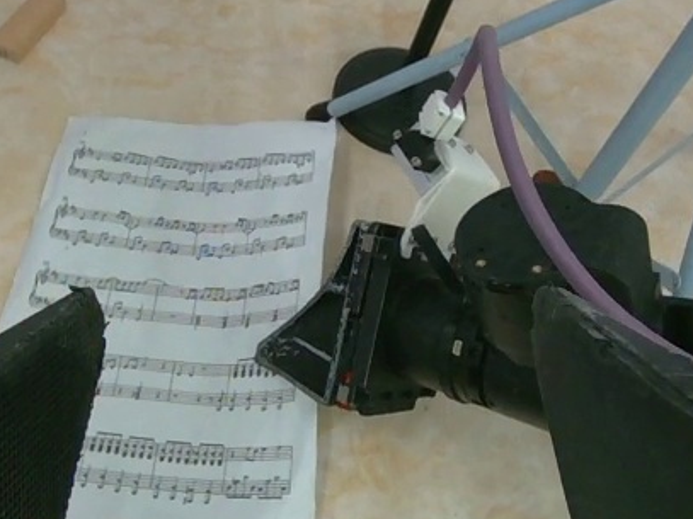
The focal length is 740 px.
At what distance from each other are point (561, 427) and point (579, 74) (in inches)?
23.90

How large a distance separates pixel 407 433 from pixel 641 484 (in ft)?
1.238

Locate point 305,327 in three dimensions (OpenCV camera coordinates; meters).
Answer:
(-0.024, 0.038, 0.425)

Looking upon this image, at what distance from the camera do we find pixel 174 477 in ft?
1.422

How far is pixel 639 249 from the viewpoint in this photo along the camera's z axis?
0.916 ft

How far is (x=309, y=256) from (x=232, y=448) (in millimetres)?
147

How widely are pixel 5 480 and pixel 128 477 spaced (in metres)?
0.349

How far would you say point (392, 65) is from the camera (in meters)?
0.617

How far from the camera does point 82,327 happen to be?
13.3 centimetres

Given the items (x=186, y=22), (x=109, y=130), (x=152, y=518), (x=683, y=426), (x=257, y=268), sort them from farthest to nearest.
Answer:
1. (x=186, y=22)
2. (x=109, y=130)
3. (x=257, y=268)
4. (x=152, y=518)
5. (x=683, y=426)

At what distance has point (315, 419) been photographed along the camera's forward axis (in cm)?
46.6

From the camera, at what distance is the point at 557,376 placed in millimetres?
136

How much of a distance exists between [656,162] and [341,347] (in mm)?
381

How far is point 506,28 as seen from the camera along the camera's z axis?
0.449 metres

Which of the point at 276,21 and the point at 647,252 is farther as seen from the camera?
the point at 276,21

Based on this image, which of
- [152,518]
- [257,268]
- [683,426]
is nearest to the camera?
[683,426]

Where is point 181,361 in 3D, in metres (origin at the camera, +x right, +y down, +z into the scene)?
(-0.106, 0.064, 0.470)

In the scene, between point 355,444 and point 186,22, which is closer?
point 355,444

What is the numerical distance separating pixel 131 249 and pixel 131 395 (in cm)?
10.5

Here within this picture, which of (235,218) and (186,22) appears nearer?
(235,218)

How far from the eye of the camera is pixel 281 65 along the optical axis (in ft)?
2.036

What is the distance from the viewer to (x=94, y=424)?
440 millimetres

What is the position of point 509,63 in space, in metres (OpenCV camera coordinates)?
(0.149, -0.180, 0.671)
